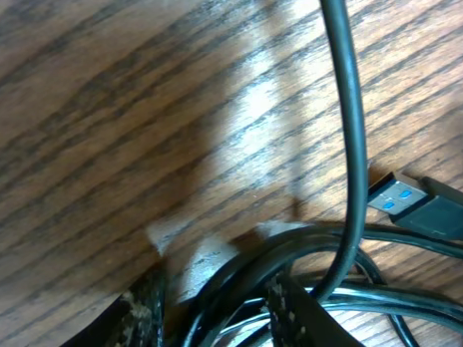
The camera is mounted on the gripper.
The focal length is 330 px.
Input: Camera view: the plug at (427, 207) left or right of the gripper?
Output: Right
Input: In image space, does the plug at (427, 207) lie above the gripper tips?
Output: Yes
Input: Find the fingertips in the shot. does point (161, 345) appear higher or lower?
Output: Lower
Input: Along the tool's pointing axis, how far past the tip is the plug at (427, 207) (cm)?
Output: 1.1 centimeters
